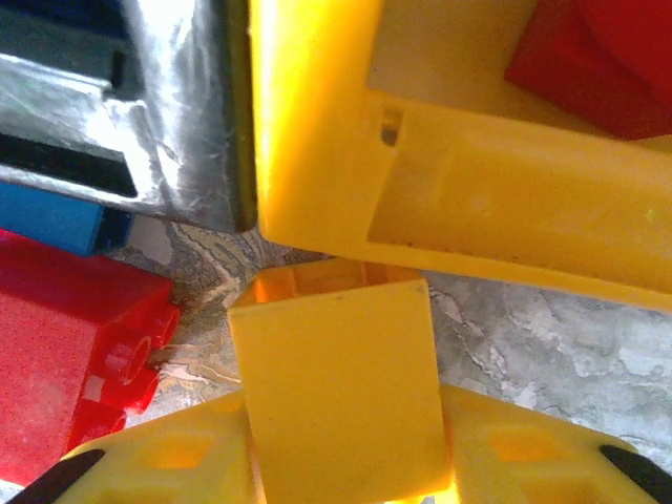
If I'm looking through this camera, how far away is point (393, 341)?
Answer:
0.067 metres
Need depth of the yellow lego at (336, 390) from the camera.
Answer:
0.067 metres
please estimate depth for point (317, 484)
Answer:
0.069 metres
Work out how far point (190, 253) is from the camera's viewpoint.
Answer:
0.094 metres
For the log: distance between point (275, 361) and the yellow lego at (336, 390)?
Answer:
0.011 metres
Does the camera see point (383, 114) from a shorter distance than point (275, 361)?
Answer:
yes
